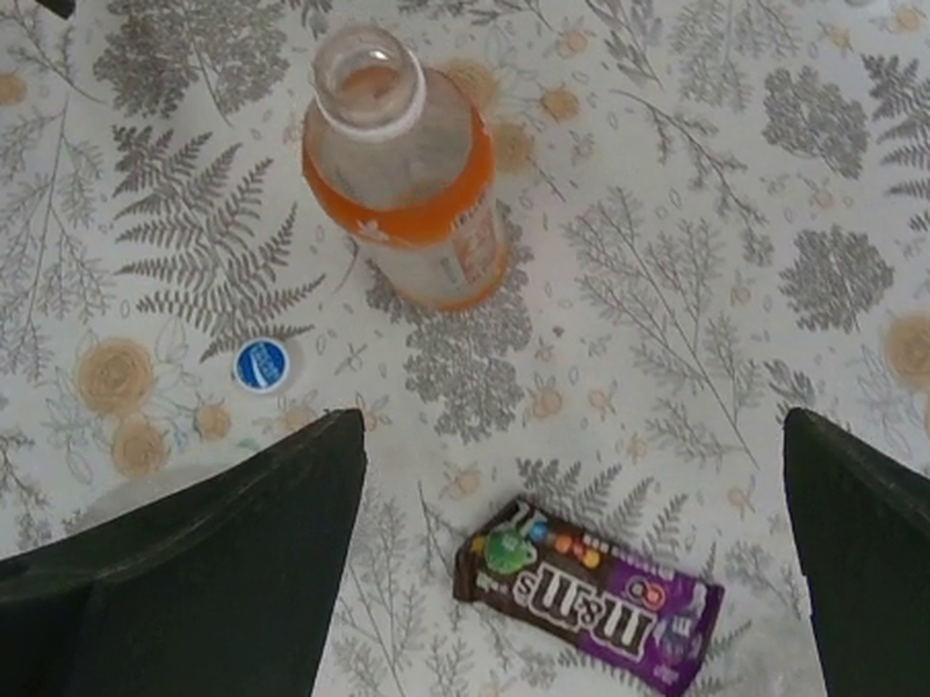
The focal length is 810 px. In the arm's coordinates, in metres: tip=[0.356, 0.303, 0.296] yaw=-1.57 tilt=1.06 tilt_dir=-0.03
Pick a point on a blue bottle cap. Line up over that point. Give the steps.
Blue bottle cap: at (260, 358)
Where the gripper would land: (552, 463)
Gap right in the picture ≈ -0.148 m
Gap up in the picture ≈ 0.051 m
Picture right, in the arm's axes = (cos(yaw), sin(yaw)) = (cos(-1.57), sin(-1.57)) = (0.001, -1.000)
Picture up, in the arm's axes = (-sin(yaw), cos(yaw)) = (1.000, 0.001)
Move = gap right × picture right + gap up × picture up = -0.148 × (0.001, -1.000) + 0.051 × (1.000, 0.001) = (0.051, 0.148) m
Goal = tip + move = (0.356, 0.303) + (0.051, 0.148) = (0.407, 0.451) m
Length of the move = √(0.051² + 0.148²) = 0.157 m
Lined up before the move (within 0.02 m)? 0.157 ≥ 0.02, so no
